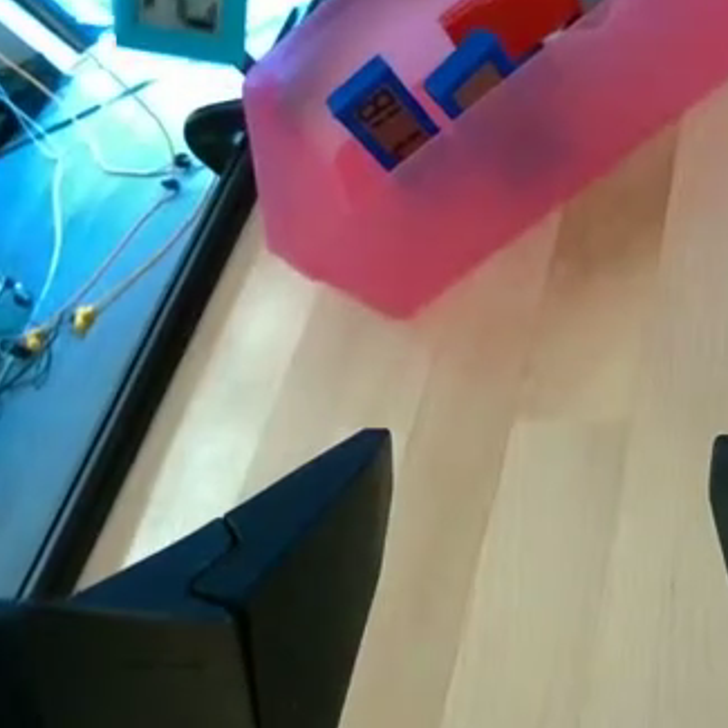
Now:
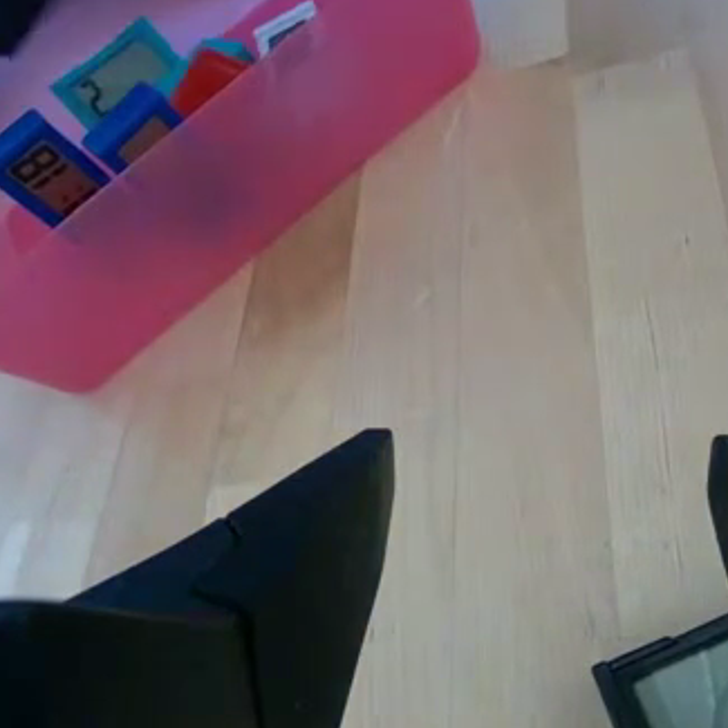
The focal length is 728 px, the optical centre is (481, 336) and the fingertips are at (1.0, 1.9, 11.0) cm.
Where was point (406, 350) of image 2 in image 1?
[725, 309]
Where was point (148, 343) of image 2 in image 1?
[458, 280]
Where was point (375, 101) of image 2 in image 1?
[704, 48]
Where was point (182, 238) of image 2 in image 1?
[502, 182]
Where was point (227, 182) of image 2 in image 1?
[546, 133]
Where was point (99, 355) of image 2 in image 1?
[416, 287]
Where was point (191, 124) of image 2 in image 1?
[520, 75]
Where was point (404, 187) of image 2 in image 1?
out of view
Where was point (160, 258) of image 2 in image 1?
[480, 200]
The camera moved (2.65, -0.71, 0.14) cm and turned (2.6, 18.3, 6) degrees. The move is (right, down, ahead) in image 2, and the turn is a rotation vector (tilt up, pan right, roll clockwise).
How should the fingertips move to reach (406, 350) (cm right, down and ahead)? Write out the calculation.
In image 1: (725, 309)
Lens distortion: small
Corrected for the turn = (725, 309) rotated by (-2.6, -18.3, -6) degrees = (482, 331)
Shift in x = 482 − 406 = 76 px
Pixels from centre = 482 − 481 = 1 px
Depth = (focal length × move right − pixels from centre × move ahead) / shift = (728 × 2.65 − 1 × 0.14) / 76 = (1929.2 − 0.14) / 76 = 1929.06 / 76 = 25.4 cm
Right of the camera = (x − centre x) × depth / focal length = (406 − 481) × 25.4 / 728 = -2.6 cm
Down from the camera = (y − centre y) × depth / focal length = (350 − 336) × 25.4 / 728 = 0.5 cm
From the fingertips = (right, down, depth) − fingertips = (-2.6, 0.5, 25.4) − (1.0, 1.9, 11.0) = (-3.6, -1.4, 14.4) cm
Would the fingertips close on that exact spot? no
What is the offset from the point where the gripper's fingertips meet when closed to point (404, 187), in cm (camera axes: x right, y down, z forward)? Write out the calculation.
In image 1: out of view, so can't triangulate
Depth by eye ≈ 29.7 cm
Right of the camera = (x − centre x) × depth / focal length = (404 − 481) × 29.7 / 728 = -3.1 cm
Down from the camera = (y − centre y) × depth / focal length = (187 − 336) × 29.7 / 728 = -6.1 cm
From the fingertips = (right, down, depth) − fingertips = (-3.1, -6.1, 29.7) − (1.0, 1.9, 11.0) = (-4.1, -8.0, 18.7) cm
Would the fingertips close on that exact spot? no
